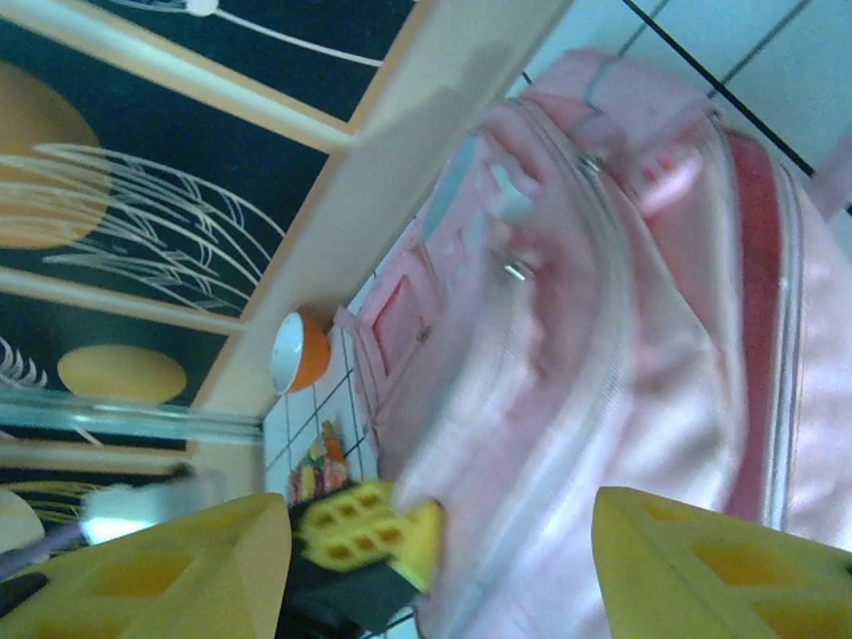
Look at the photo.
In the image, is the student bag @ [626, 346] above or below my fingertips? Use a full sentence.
The student bag @ [626, 346] appears above the fingertips in the image.
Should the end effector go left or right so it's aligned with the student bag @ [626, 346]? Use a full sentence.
With the gripper as reference, the student bag @ [626, 346] sits to the right.
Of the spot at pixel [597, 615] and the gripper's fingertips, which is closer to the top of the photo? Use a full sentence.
The gripper's fingertips are closer to the top edge than the spot at pixel [597, 615].
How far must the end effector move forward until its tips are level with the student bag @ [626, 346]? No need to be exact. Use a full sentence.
Along the tool axis, the student bag @ [626, 346] sits beyond the tool tip by 11 cm.
